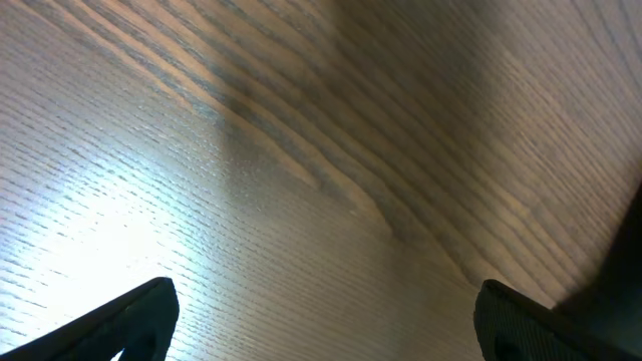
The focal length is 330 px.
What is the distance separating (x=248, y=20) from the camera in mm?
164

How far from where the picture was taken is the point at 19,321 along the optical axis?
0.163 m

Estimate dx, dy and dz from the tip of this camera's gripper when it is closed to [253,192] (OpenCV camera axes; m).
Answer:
(-0.038, -0.027, 0.087)

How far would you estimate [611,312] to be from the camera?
0.953 feet

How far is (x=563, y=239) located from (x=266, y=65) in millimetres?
260

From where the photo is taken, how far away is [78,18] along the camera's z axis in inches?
5.72

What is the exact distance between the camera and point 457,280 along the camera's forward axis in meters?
0.235

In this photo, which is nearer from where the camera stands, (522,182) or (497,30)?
(497,30)

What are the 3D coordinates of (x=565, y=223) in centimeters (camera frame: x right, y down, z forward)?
(19.0, 3.3, 25.3)

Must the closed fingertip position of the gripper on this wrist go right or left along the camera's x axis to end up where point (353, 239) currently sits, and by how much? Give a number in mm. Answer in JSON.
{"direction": "right", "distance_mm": 20}

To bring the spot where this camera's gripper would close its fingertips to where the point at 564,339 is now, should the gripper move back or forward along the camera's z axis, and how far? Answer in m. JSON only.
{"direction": "back", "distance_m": 0.034}

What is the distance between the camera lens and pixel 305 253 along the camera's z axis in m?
0.198

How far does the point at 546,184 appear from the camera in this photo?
240 millimetres

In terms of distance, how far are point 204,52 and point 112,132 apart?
0.059 metres

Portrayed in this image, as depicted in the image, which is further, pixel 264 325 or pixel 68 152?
pixel 264 325

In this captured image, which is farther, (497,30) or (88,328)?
(497,30)

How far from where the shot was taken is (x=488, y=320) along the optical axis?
8.9 cm

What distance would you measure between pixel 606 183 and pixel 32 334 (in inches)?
15.50

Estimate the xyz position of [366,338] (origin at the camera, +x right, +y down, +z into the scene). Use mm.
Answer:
(30, 108, 223)

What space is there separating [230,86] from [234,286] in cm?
11.3

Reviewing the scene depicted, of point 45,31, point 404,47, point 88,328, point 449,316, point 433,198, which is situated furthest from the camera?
point 449,316

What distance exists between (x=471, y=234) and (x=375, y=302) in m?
0.084

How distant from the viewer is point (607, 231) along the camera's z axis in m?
0.268

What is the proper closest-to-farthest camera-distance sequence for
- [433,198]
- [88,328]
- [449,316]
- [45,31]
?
[88,328] < [45,31] < [433,198] < [449,316]

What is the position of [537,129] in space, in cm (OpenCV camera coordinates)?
(15.1, -3.6, 22.8)

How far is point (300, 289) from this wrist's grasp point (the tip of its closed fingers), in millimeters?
113

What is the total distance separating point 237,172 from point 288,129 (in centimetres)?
3.7
